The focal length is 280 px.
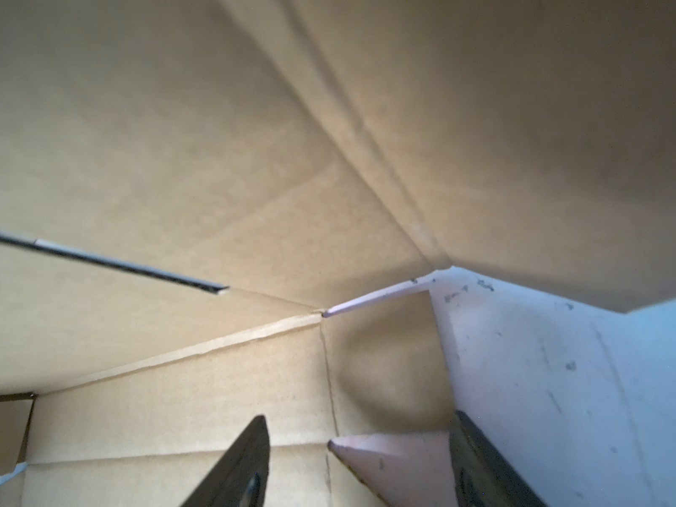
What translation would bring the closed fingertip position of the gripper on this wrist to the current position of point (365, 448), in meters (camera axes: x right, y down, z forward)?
(0.005, 0.017, 0.014)

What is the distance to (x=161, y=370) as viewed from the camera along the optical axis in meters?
0.173

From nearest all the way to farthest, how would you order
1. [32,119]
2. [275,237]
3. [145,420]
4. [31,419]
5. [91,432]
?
1. [32,119]
2. [275,237]
3. [145,420]
4. [91,432]
5. [31,419]

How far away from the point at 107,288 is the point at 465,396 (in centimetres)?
11.5

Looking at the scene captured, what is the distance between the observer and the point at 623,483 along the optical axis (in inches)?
2.83

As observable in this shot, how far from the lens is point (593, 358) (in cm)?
8.1

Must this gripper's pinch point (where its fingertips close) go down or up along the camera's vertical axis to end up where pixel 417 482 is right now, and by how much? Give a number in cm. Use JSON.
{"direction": "down", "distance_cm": 2.1}

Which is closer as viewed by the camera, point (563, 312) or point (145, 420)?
point (563, 312)

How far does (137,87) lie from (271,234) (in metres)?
0.034

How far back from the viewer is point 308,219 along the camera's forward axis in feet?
0.200

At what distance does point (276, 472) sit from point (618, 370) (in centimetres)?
13.0

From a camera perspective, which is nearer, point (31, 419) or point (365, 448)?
point (365, 448)

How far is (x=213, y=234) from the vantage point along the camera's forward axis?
0.063 meters

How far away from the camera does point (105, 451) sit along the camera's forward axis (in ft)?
0.604

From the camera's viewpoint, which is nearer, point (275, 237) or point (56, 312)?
point (275, 237)

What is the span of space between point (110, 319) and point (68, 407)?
0.186m

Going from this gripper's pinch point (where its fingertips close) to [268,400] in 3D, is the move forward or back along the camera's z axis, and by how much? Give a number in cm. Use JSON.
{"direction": "forward", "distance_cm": 3.9}

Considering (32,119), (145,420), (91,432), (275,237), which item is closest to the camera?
(32,119)

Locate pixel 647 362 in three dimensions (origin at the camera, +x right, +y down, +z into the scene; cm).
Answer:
(8.8, 2.9, 7.5)

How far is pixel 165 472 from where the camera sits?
0.155 m

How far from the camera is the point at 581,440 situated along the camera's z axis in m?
0.078

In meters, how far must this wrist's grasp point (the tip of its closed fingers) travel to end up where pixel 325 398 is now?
0.028

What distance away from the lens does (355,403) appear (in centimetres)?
11.2

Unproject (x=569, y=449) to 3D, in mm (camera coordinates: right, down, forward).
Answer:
(69, 54, 79)

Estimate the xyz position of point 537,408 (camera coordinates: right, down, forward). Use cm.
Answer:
(6.3, 4.5, 8.5)

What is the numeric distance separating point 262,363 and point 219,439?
0.042m
